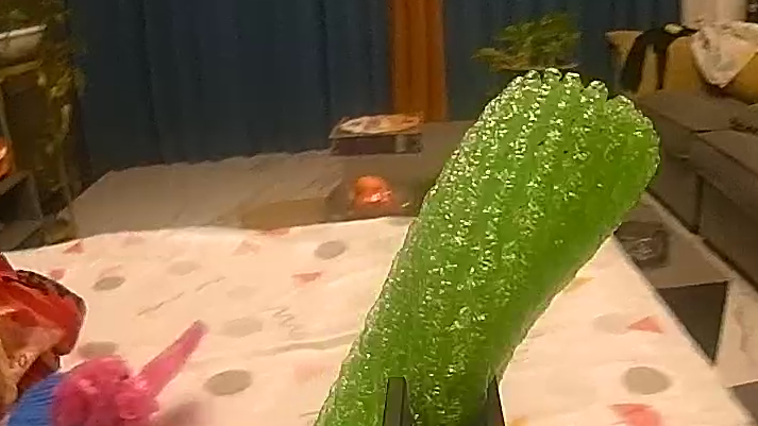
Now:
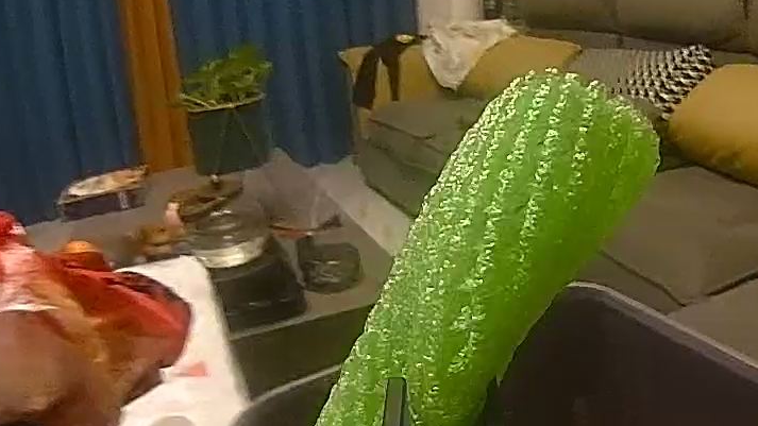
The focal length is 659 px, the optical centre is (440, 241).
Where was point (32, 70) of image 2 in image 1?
[291, 6]
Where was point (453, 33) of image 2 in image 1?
[722, 31]
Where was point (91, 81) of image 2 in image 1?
[351, 24]
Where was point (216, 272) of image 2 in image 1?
hidden
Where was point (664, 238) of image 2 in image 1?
out of view
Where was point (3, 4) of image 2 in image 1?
out of view
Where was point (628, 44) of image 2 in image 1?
out of view
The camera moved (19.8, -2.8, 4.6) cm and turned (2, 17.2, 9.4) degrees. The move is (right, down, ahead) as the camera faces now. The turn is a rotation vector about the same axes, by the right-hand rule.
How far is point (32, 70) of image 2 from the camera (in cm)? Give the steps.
In image 1: (291, 6)
Lens distortion: too large to triangulate
Depth ≈ 271.1 cm
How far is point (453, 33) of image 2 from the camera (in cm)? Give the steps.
In image 1: (722, 31)
Lens distortion: too large to triangulate
Depth ≈ 275.0 cm
